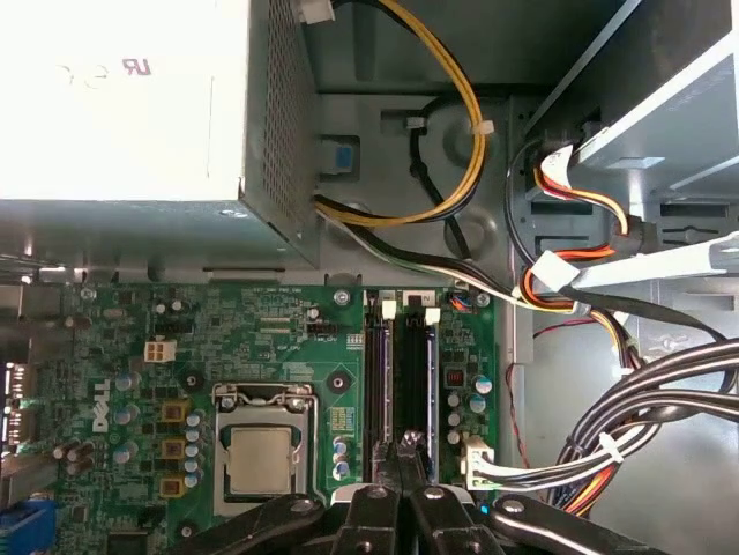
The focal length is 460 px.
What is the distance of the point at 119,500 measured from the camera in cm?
23.0

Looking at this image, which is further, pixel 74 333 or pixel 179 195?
pixel 74 333

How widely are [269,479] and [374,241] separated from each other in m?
0.129

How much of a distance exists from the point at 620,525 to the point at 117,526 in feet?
0.873

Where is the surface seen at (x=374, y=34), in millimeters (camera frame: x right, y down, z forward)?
(3, -110, 201)

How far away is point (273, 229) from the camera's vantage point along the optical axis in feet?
0.435

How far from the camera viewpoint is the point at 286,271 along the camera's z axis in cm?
24.7

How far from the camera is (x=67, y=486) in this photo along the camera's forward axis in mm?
231

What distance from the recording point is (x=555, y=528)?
91 millimetres

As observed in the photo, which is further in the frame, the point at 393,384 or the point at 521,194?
the point at 521,194

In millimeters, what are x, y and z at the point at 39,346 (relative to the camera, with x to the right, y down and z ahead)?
(-154, 29, 213)

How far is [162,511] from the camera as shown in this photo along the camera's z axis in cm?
22.9

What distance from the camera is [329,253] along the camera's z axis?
25.1cm

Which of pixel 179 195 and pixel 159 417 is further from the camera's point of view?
pixel 159 417

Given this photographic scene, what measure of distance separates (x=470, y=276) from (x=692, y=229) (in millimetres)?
129

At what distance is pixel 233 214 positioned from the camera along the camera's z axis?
11.2 centimetres

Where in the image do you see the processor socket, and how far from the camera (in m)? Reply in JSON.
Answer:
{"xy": [260, 452], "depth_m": 0.226}

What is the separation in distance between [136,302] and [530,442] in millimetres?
222
